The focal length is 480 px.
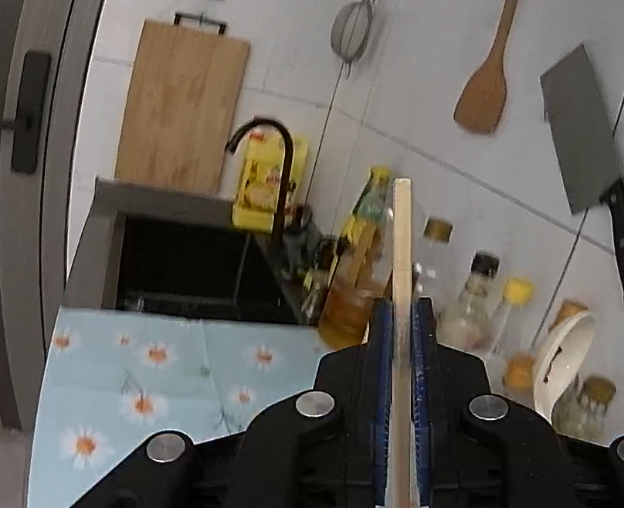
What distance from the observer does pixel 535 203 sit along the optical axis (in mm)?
517

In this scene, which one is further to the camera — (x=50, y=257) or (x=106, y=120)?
(x=50, y=257)

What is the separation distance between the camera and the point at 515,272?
542mm

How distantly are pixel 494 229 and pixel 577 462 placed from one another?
55.2cm

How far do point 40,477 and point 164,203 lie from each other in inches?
30.31

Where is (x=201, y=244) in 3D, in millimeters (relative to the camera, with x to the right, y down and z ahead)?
(-255, -17, 1084)

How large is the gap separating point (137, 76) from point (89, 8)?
7.89 inches

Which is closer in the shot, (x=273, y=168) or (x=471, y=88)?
(x=471, y=88)

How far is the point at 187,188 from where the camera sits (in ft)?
3.598

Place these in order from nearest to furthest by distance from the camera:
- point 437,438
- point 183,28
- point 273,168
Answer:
point 437,438, point 183,28, point 273,168

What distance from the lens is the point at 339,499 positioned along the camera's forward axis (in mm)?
71

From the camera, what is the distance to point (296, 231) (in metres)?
1.075

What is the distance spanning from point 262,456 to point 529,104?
1.892 feet

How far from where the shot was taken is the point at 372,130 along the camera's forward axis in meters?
0.919

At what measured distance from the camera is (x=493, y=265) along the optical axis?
0.520 m

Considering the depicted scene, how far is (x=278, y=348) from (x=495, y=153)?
1.370 feet

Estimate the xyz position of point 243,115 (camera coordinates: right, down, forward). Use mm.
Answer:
(-167, -318, 1082)

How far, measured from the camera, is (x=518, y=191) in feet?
1.785

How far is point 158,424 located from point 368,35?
34.20 inches

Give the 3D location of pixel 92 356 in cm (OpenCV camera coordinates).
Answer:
(-29.0, 13.7, 56.8)

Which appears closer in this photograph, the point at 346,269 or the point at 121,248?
the point at 346,269

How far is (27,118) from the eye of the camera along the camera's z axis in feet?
3.053

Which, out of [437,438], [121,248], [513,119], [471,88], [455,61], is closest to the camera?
[437,438]
